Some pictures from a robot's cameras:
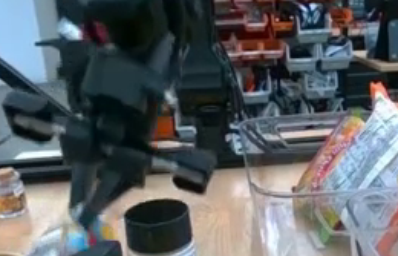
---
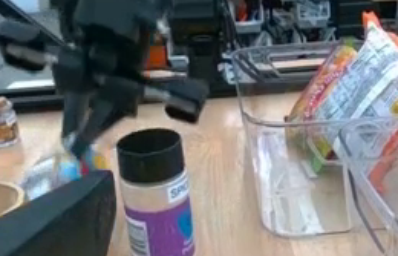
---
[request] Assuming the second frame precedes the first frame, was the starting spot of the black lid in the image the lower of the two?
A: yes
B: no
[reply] B
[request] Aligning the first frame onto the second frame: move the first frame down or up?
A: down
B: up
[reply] B
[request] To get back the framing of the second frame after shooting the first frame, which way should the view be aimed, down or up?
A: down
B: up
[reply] A
